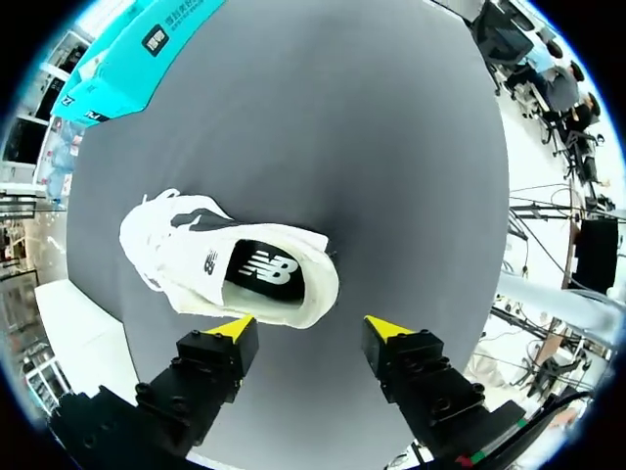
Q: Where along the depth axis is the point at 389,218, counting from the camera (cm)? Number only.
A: 24.3
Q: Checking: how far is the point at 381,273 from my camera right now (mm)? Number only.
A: 247
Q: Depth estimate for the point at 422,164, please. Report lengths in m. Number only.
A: 0.239
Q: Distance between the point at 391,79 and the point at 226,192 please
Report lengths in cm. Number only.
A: 29.8
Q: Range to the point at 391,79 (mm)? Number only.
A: 230
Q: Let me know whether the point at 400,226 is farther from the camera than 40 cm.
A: no
